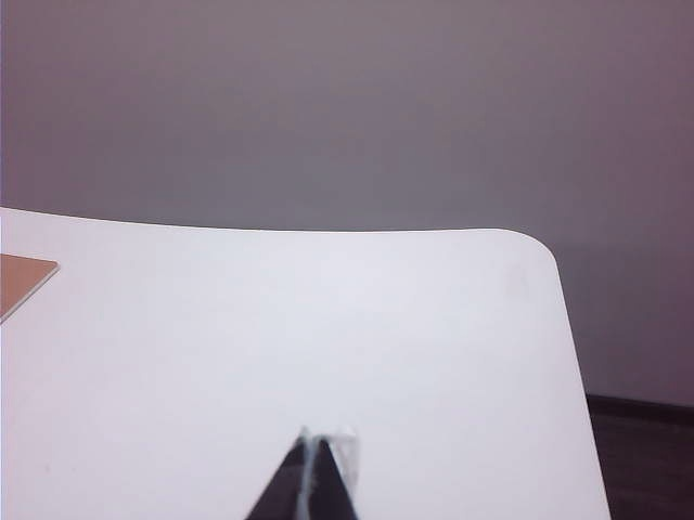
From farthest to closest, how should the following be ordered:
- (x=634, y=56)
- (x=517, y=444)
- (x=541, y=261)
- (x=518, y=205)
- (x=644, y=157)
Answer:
(x=518, y=205), (x=644, y=157), (x=634, y=56), (x=541, y=261), (x=517, y=444)

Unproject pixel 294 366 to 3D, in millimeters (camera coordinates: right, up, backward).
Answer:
(-43, -79, -358)

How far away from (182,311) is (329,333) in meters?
0.127

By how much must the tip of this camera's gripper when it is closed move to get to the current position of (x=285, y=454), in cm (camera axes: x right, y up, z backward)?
(-3.3, -8.3, -20.8)

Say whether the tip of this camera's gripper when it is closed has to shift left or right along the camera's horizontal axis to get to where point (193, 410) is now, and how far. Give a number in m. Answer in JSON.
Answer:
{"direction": "left", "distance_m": 0.098}

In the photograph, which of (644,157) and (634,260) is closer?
(644,157)

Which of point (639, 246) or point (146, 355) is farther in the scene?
point (639, 246)

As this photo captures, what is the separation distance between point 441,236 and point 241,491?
28.8cm

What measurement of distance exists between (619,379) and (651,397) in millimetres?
83

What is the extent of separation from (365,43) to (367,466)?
58.1 cm

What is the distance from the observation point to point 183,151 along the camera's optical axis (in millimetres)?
859

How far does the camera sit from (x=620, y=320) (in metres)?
0.915

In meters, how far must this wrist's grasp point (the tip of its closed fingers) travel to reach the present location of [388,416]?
0.237

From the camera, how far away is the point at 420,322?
38.8 centimetres

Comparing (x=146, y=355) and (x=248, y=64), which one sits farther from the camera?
(x=248, y=64)

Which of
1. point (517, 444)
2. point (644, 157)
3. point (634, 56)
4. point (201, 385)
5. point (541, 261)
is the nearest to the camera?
point (517, 444)

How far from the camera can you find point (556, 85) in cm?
68.0

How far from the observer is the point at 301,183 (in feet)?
2.808

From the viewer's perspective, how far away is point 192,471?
298 mm

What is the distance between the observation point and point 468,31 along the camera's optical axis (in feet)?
2.162

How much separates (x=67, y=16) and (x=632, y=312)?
1.057 meters

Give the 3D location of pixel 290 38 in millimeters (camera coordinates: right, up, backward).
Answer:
(-90, 314, -706)

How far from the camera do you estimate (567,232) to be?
0.818 metres

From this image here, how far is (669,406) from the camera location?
1041 mm

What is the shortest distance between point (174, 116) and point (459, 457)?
0.728 m

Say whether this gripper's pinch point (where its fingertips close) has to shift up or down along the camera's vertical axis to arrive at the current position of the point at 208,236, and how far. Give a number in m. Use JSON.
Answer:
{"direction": "up", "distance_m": 0.059}

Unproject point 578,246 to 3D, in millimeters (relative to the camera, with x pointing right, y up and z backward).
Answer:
(378, 20, -831)
